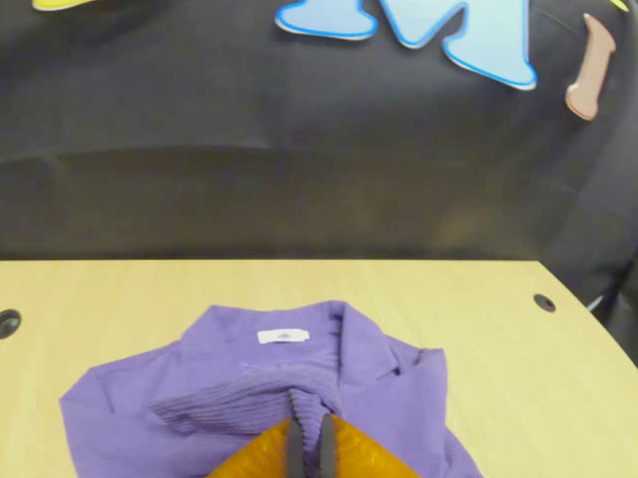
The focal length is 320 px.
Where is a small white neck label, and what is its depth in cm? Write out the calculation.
Position in the image: (271, 335)
Edge pixels: (257, 337), (308, 334)
Size in pixels = √((308 - 257)² + (337 - 334)²) = 51 px
Real size ≈ 6.0 cm
Depth = focal length × real size / size in pixels = 320 × 6.0 / 51 = 37.6 cm
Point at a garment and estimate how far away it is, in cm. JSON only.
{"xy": [352, 376], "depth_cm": 30.8}
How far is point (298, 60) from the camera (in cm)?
32.2
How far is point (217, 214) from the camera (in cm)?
45.0
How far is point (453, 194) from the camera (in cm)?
48.1
